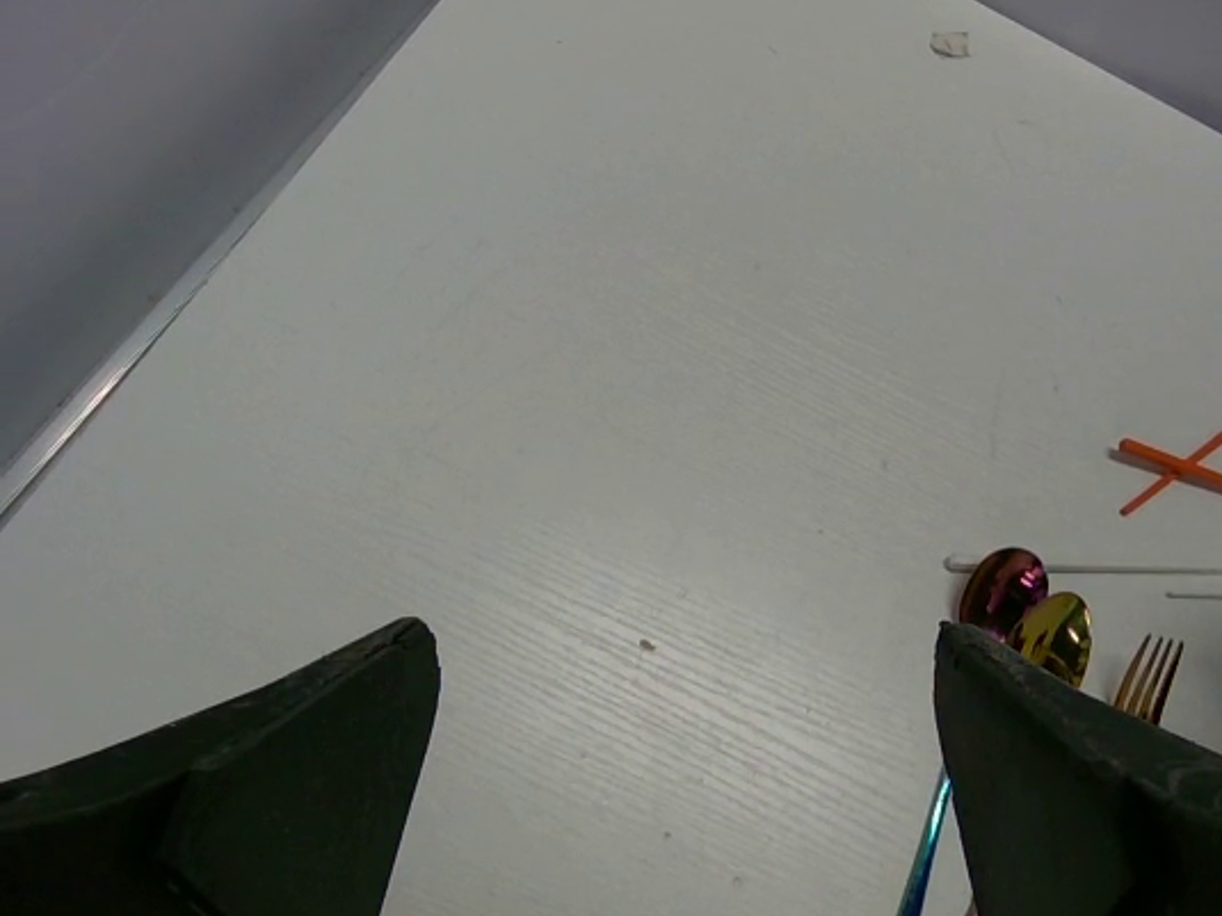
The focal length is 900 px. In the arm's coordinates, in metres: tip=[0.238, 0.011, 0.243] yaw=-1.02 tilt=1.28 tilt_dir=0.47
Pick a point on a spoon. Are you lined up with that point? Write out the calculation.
Spoon: pixel (1008, 583)
Going straight down, the gripper lands at: (553, 792)
Error right in the image ≈ 0.200 m
Error up in the image ≈ 0.097 m
Image right, in the arm's axes = (cos(yaw), sin(yaw)) = (cos(-1.02), sin(-1.02)) = (0.523, -0.852)
Image up, in the arm's axes = (-sin(yaw), cos(yaw)) = (0.852, 0.523)
Move = error right × image right + error up × image up = 0.200 × (0.523, -0.852) + 0.097 × (0.852, 0.523) = (0.187, -0.120) m
Goal = tip + move = (0.238, 0.011) + (0.187, -0.120) = (0.425, -0.109) m
Distance to move = √(0.187² + (-0.120)²) = 0.222 m
Lined up (within 0.02 m)? 0.222 ≥ 0.02, so no
